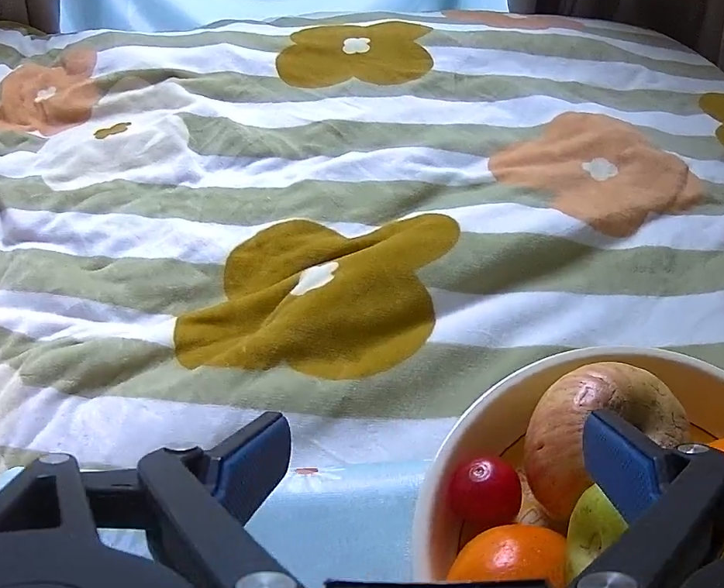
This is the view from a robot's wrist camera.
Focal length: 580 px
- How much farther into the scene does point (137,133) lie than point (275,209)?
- About 11.0 cm
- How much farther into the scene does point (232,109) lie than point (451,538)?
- About 60.6 cm
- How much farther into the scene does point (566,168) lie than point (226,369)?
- About 20.0 cm
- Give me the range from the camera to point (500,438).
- About 24.0 cm
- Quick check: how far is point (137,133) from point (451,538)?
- About 76.2 cm
